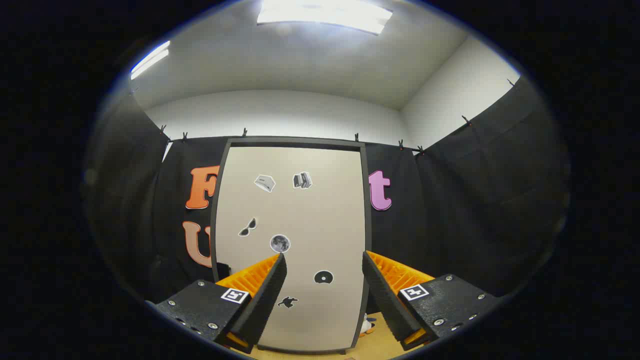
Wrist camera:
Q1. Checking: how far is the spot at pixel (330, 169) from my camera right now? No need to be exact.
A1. It's 0.41 metres away.

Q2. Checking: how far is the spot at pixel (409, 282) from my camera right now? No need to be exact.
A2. It's 0.08 metres away.

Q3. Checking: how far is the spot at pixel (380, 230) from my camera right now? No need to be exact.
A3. It's 0.89 metres away.

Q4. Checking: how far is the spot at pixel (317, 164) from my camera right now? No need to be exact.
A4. It's 0.41 metres away.

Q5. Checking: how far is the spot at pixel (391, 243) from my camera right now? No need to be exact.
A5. It's 0.86 metres away.

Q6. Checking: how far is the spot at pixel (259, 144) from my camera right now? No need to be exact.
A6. It's 0.40 metres away.

